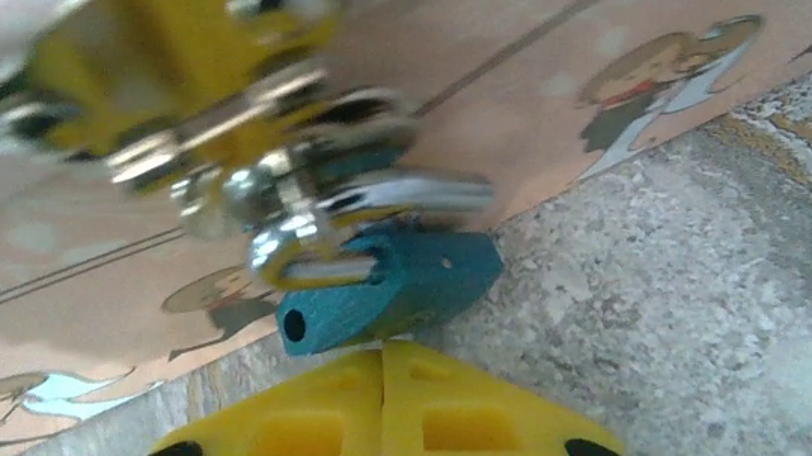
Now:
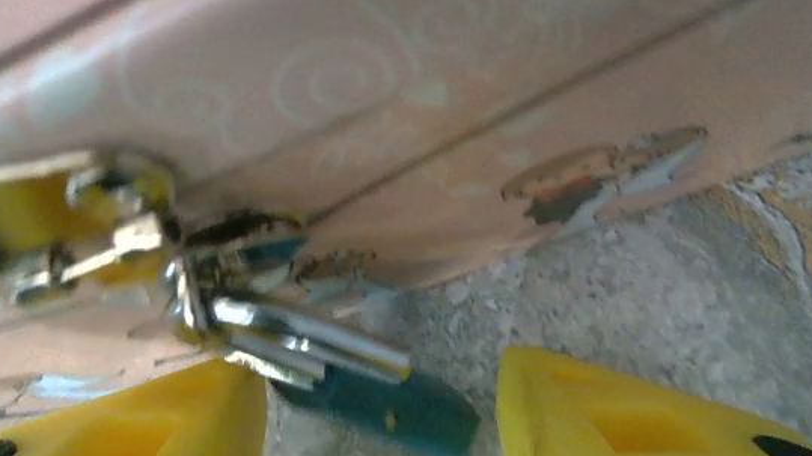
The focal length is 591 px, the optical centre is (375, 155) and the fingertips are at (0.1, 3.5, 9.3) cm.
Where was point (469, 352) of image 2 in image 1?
[516, 318]
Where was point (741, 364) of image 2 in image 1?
[790, 280]
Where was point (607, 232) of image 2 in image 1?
[634, 176]
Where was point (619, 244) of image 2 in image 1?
[648, 185]
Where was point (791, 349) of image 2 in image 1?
out of view
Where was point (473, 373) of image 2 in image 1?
[525, 339]
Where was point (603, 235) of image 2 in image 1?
[630, 179]
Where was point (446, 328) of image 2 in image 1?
[487, 296]
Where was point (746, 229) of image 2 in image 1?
[765, 153]
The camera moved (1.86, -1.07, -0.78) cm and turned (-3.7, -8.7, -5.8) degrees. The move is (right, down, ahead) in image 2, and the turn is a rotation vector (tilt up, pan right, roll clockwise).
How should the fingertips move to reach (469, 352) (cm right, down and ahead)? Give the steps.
In image 1: (516, 318)
Lens distortion: small
With the camera's turn undone = (516, 318) rotated by (3.7, 8.7, 5.8) degrees = (596, 303)
Parallax in x = 596 - 469 = 127 px
Pixels from centre = 596 - 375 = 221 px
Depth = (focal length * move right - pixels from centre * move ahead) / parallax = (591 * 1.86 - 221 * (-0.78)) / 127 = (1099.26 - (-172.38)) / 127 = 1271.64 / 127 = 10.0 cm
Right of the camera = (x - centre x) * depth / focal length = (469 - 375) * 10.0 / 591 = 1.6 cm
Down from the camera = (y - centre y) * depth / focal length = (352 - 155) * 10.0 / 591 = 3.3 cm
Offset = (right, down, depth) - fingertips = (1.6, 3.3, 10.0) - (0.1, 3.5, 9.3) = (1.5, -0.2, 0.7) cm
Would the fingertips close on that exact spot? maybe
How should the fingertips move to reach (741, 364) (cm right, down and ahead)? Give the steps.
In image 1: (790, 280)
Lens distortion: small
With the camera's turn undone = (790, 280) rotated by (3.7, 8.7, 5.8) degrees = (918, 305)
Parallax in x = 918 - 741 = 177 px
Pixels from centre = 918 - 375 = 543 px
Depth = (focal length * move right - pixels from centre * move ahead) / parallax = (591 * 1.86 - 543 * (-0.78)) / 177 = (1099.26 - (-423.54)) / 177 = 1522.8 / 177 = 8.6 cm
Right of the camera = (x - centre x) * depth / focal length = (741 - 375) * 8.6 / 591 = 5.3 cm
Down from the camera = (y - centre y) * depth / focal length = (364 - 155) * 8.6 / 591 = 3.0 cm
Offset = (right, down, depth) - fingertips = (5.3, 3.0, 8.6) - (0.1, 3.5, 9.3) = (5.2, -0.5, -0.7) cm
Would the fingertips close on that exact spot? no
